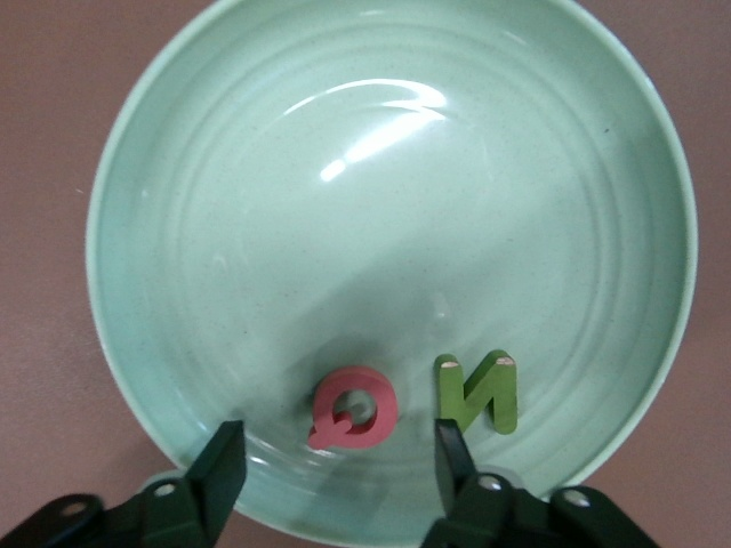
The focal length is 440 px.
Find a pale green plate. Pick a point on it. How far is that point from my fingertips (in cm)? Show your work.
Where the fingertips would meet: pixel (338, 436), depth ≈ 16.4 cm
Pale green plate: pixel (377, 228), depth ≈ 16.3 cm
Forward = object depth - fingertip depth = 16.3 - 16.4 = -0.1 cm
Right of the fingertips ≈ 1.4 cm
Down from the fingertips ≈ -7.7 cm
Distance = √(forward² + right² + down²) = √((-0.1)² + 1.4² + (-7.7)²) = 7.8 cm
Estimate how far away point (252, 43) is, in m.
0.140
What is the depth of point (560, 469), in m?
0.163
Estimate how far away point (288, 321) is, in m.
0.168
